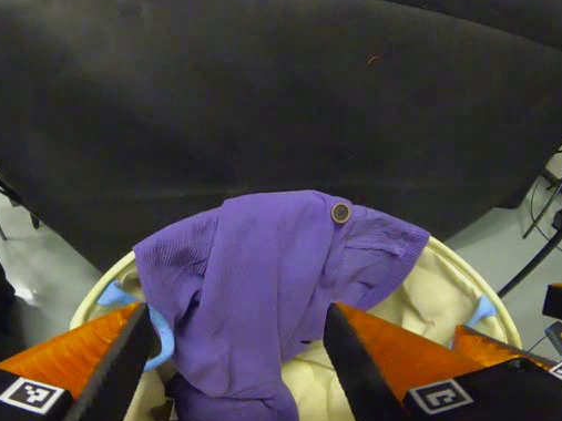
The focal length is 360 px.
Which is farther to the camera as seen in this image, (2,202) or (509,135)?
(2,202)

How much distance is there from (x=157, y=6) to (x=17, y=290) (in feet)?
2.694

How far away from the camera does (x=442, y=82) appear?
51.1cm

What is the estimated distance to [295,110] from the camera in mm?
514

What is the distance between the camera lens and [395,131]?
1.892 ft

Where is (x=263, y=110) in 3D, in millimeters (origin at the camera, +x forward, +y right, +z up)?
(502, -25, 167)

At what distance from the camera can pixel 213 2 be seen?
36.5cm

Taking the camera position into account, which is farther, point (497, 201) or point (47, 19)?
point (497, 201)

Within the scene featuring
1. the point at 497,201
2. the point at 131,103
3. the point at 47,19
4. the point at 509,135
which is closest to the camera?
the point at 47,19

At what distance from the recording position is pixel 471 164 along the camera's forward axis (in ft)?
2.154

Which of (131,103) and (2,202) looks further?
(2,202)

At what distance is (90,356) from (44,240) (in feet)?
2.900

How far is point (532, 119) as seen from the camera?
1.909ft

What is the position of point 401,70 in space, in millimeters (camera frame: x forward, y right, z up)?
(486, 194, 236)

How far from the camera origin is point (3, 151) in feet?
1.470

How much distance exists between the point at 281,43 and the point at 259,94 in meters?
0.091

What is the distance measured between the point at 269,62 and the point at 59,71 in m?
0.295

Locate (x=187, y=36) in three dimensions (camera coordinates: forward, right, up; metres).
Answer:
(0.390, -0.117, 0.252)

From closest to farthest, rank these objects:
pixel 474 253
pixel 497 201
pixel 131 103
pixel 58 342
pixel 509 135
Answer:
pixel 58 342 < pixel 131 103 < pixel 509 135 < pixel 497 201 < pixel 474 253

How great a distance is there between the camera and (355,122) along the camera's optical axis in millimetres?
551

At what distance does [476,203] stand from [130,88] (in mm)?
785

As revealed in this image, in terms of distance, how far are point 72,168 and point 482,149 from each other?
2.502 ft

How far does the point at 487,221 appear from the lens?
1087mm
